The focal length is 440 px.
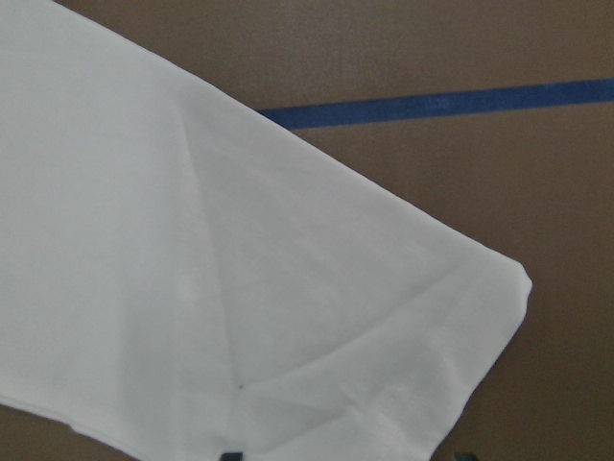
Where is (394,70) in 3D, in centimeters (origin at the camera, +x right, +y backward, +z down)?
(3.7, -18.7, -6.7)

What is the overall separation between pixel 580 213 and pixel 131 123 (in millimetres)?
187

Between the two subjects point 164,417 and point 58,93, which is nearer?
point 164,417

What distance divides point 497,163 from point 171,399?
15.7 centimetres

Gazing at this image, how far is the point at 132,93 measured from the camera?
192mm

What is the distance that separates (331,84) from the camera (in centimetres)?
18.7

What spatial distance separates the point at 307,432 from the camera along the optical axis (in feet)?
0.535

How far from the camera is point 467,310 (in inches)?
6.61

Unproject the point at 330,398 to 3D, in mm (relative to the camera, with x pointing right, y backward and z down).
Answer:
(8, -165, 63)

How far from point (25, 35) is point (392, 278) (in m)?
0.195

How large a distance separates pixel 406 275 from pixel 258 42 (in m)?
0.117

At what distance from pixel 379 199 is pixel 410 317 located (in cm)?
4.7

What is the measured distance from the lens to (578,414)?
0.161 meters

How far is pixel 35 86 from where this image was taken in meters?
0.195

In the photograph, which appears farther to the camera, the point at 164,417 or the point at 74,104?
the point at 74,104

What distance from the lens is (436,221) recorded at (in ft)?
0.573

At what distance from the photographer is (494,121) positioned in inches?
7.16

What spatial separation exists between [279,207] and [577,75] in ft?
0.443

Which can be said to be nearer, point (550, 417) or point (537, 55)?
point (550, 417)

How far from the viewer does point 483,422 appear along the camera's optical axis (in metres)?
0.162

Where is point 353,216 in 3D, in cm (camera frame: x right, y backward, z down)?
(1.8, -17.7, -0.5)
